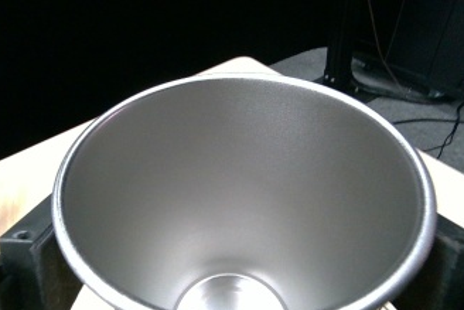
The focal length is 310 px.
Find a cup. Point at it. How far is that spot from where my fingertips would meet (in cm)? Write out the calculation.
Where the fingertips would meet: pixel (217, 187), depth ≈ 11.2 cm
Cup: pixel (241, 213), depth ≈ 11.0 cm
Forward = object depth - fingertip depth = 11.0 - 11.2 = -0.2 cm
Right of the fingertips ≈ 0.8 cm
Down from the fingertips ≈ 0.9 cm
Total distance = √(forward² + right² + down²) = √((-0.2)² + 0.8² + 0.9²) = 1.2 cm
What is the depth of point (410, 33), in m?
1.26
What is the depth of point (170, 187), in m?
0.10
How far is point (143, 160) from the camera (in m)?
0.09
